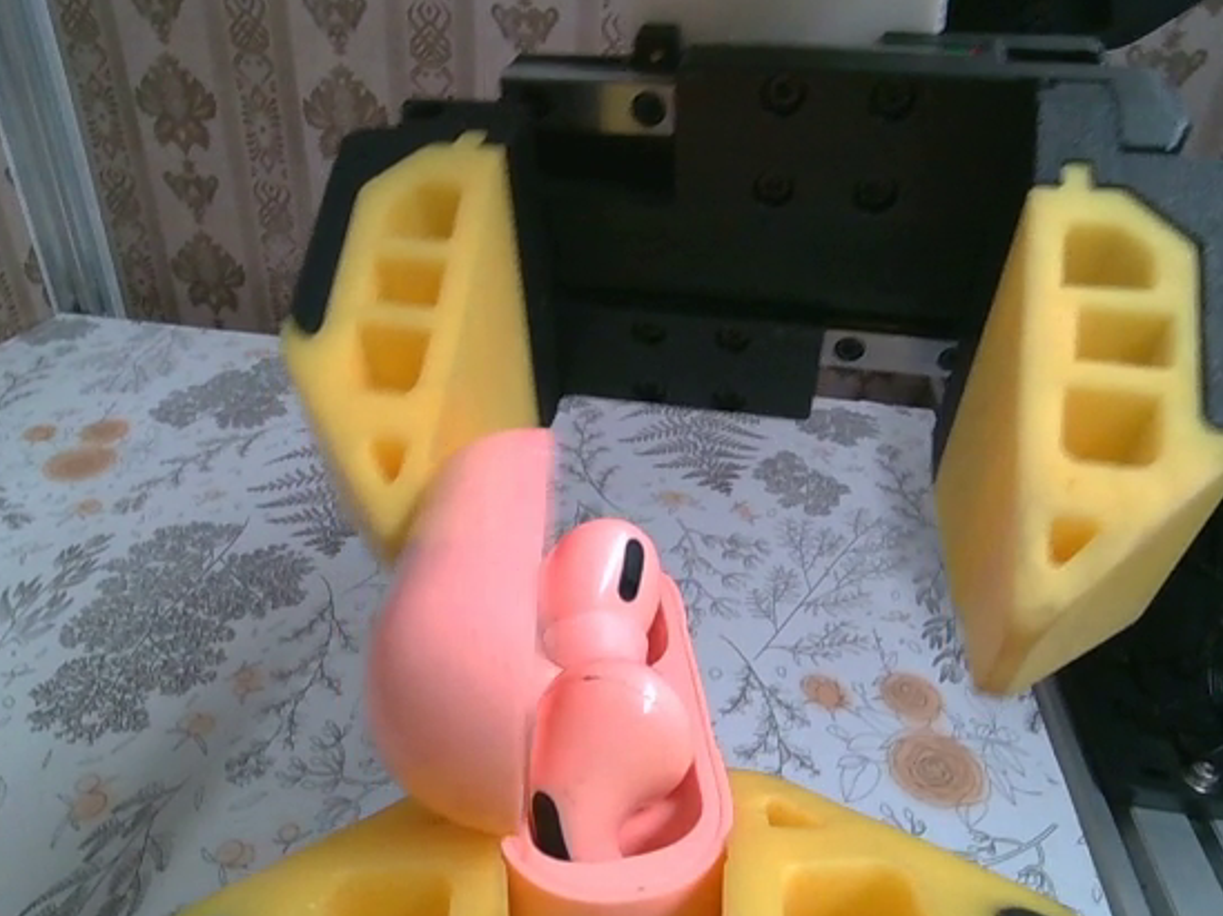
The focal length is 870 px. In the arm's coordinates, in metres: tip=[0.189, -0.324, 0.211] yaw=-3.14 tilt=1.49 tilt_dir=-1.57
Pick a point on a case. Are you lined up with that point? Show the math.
Case: at (613, 912)
Going straight down, the gripper lands at: (614, 818)
Gap right in the image ≈ -0.001 m
Gap up in the image ≈ -0.020 m
Image right, in the arm's axes = (cos(yaw), sin(yaw)) = (cos(-3.14), sin(-3.14)) = (-1.000, -0.002)
Image up, in the arm's axes = (-sin(yaw), cos(yaw)) = (0.002, -1.000)
Move = gap right * image right + gap up * image up = -0.001 * (-1.000, -0.002) + (-0.020) * (0.002, -1.000) = (0.001, 0.020) m
New position = tip + move = (0.189, -0.324) + (0.001, 0.020) = (0.190, -0.304) m
Length of the move = sqrt(0.001^2 + 0.020^2) = 0.02002 m
Lined up (within 0.02 m)? 0.02002 >= 0.02, so no
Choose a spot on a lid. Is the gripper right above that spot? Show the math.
Lid: at (462, 634)
Going straight down, the gripper lands at: (614, 818)
Gap right in the image ≈ -0.013 m
Gap up in the image ≈ -0.010 m (measured in the arm's xy plane; from this camera angle, the point appears above the landing spot)
Image right, in the arm's axes = (cos(yaw), sin(yaw)) = (cos(-3.14), sin(-3.14)) = (-1.000, -0.002)
Image up, in the arm's axes = (-sin(yaw), cos(yaw)) = (0.002, -1.000)
Move = gap right * image right + gap up * image up = -0.013 * (-1.000, -0.002) + (-0.010) * (0.002, -1.000) = (0.013, 0.010) m
New position = tip + move = (0.189, -0.324) + (0.013, 0.010) = (0.202, -0.314) m
Length of the move = sqrt(0.013^2 + 0.010^2) = 0.016 m
Lined up (within 0.02 m)? 0.016 < 0.02, so yes
